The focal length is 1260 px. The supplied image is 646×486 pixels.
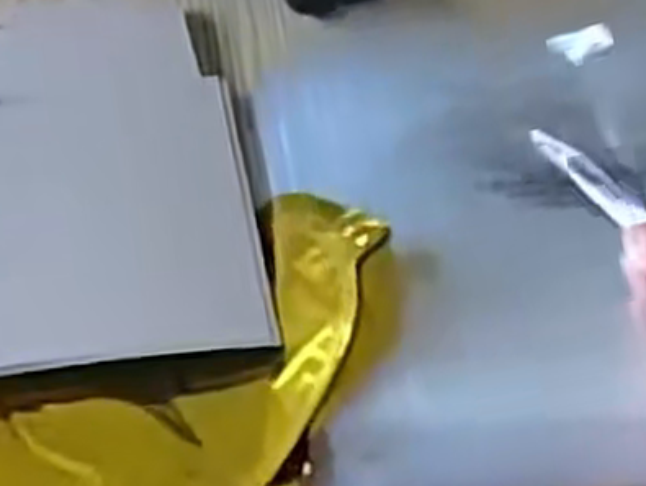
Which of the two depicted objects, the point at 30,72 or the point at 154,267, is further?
the point at 30,72

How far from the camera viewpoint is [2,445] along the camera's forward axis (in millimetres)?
432

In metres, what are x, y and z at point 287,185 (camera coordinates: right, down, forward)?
(-0.015, -0.024, 0.529)

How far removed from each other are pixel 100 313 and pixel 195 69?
0.498ft

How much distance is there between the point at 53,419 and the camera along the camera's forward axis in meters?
0.44

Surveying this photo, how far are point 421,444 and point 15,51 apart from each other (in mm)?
281

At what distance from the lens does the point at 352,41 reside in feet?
2.03

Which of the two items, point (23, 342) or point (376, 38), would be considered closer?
point (23, 342)

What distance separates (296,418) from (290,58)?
23.0 centimetres

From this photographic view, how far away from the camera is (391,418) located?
17.24 inches

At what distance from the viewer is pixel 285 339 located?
0.46 metres

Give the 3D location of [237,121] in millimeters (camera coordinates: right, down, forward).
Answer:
(-38, -54, 561)

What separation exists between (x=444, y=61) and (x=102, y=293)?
207 mm

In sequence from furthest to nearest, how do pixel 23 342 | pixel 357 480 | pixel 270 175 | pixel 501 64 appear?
1. pixel 501 64
2. pixel 270 175
3. pixel 23 342
4. pixel 357 480

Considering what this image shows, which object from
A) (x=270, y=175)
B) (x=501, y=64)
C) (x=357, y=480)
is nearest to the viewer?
(x=357, y=480)

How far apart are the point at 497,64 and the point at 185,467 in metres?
0.27

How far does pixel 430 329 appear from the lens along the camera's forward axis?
462mm

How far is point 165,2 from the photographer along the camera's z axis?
0.64m

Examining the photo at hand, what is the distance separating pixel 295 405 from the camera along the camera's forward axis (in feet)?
1.43

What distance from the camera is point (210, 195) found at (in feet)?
1.72

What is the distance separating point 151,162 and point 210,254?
0.06 meters

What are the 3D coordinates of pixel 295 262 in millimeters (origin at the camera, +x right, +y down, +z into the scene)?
(-11, 8, 486)

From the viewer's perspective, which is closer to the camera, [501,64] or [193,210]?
[193,210]
